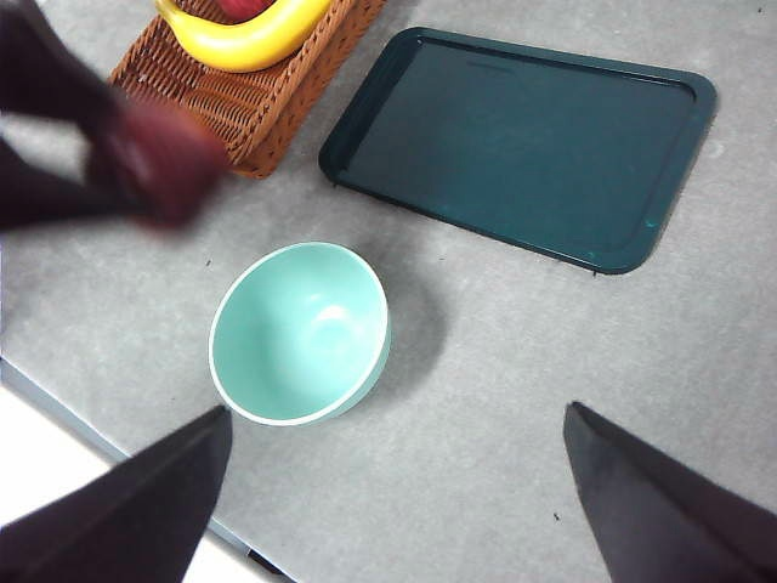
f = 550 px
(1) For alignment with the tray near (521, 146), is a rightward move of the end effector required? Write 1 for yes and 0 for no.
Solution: 1
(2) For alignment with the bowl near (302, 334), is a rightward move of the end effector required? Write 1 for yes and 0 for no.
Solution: 0
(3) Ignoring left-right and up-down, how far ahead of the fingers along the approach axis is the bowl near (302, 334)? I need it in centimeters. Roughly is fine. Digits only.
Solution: 25
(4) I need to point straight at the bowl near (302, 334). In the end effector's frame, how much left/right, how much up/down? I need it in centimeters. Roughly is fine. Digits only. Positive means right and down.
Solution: -7, 10
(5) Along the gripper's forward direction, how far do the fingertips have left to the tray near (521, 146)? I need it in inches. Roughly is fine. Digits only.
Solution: 12
